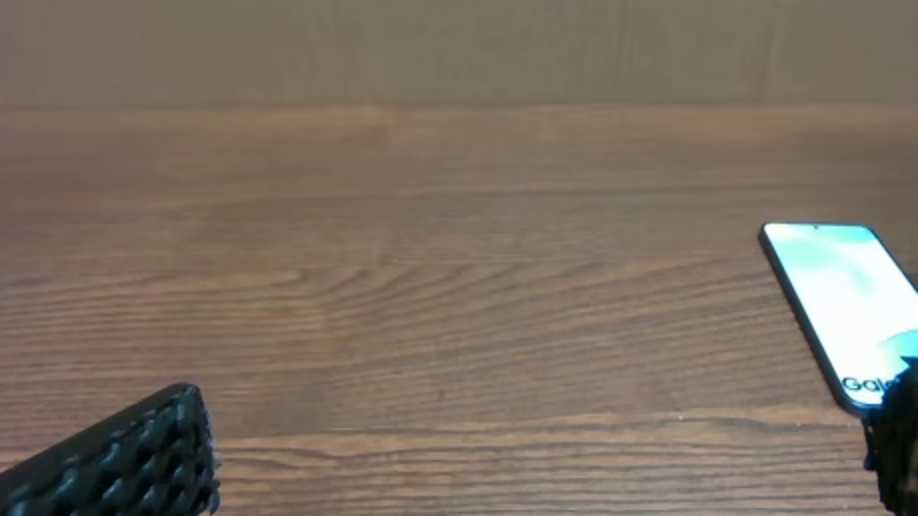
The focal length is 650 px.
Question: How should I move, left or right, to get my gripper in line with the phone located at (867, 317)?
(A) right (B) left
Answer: (A) right

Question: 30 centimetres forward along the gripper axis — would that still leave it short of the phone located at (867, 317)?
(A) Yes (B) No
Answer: (B) No

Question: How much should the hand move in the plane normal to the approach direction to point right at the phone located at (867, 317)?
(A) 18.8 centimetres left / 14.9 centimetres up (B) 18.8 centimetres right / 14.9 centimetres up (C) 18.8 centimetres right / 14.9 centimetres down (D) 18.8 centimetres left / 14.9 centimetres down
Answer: (C) 18.8 centimetres right / 14.9 centimetres down

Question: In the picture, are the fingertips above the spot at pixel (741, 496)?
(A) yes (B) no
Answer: (A) yes

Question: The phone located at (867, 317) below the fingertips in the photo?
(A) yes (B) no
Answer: (B) no

